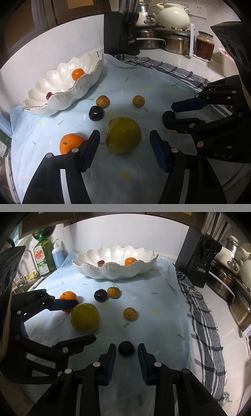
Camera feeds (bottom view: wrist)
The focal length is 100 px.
<question>Ignore everything else; how wide is the small dark fruit at pixel (126, 348)? Roughly is fine. Answer in a sentence.</question>
<answer>The real width of the small dark fruit at pixel (126, 348) is roughly 2 cm.</answer>
<question>How far away from the viewer does the blue cloth at pixel (156, 306) sit? Roughly is fine. Answer in a sentence.</question>
<answer>The blue cloth at pixel (156, 306) is at a depth of 18 cm.</answer>
<question>please estimate depth for the shell-shaped bowl at pixel (115, 272)
Roughly is fine. Answer in a sentence.</question>
<answer>The z-distance from the camera to the shell-shaped bowl at pixel (115, 272) is 20 cm.</answer>
